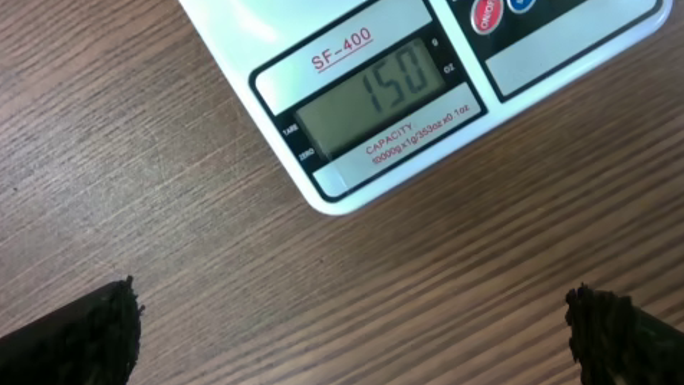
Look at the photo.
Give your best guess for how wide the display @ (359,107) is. 0.021 m
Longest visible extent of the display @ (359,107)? 0.051 m
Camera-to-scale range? 0.163 m
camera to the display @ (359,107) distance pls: 0.165 m
